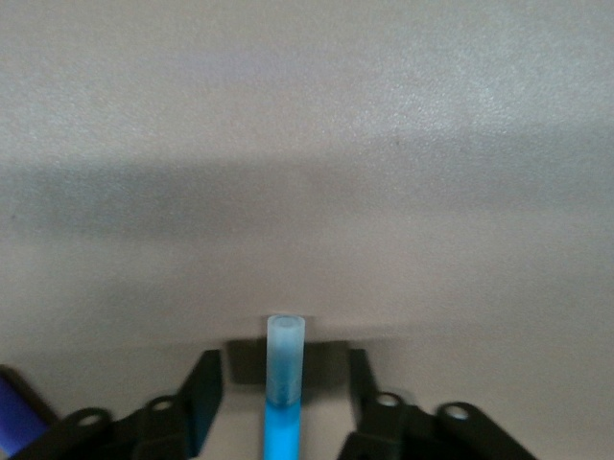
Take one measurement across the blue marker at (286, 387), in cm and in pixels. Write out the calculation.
Physical span ≈ 1.4 cm
Edge pixels: (265, 387), (300, 388)
Span in the image = √((300 − 265)² + (388 − 387)²) = 35 px
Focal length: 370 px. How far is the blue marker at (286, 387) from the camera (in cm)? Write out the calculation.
Depth = focal length × physical span / span in the image = 370 × 1.4 / 35 = 14.8 cm
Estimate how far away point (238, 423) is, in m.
0.163
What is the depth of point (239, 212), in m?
0.143
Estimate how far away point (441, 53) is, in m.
0.132
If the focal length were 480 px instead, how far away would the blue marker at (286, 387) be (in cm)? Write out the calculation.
Depth = focal length × physical span / span in the image = 480 × 1.4 / 35 = 19.2 cm
